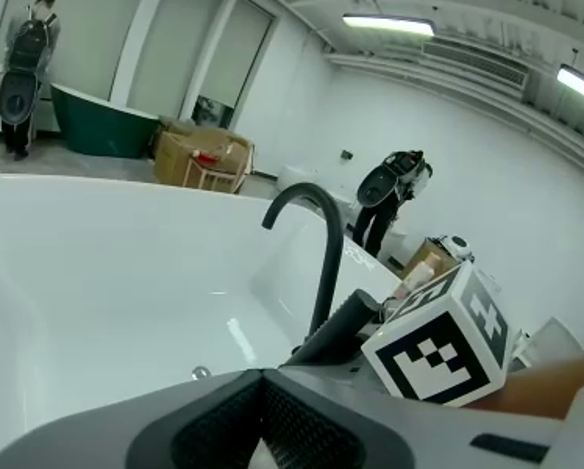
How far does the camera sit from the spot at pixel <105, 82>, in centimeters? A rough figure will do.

roughly 212 cm

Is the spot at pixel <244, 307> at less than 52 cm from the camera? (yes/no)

no

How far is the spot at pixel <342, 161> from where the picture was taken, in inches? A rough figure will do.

roughly 157 in

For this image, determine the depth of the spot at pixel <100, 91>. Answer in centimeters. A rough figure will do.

roughly 214 cm

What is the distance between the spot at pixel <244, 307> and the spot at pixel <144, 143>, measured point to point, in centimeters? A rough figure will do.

roughly 251 cm

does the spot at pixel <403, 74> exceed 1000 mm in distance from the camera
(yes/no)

yes

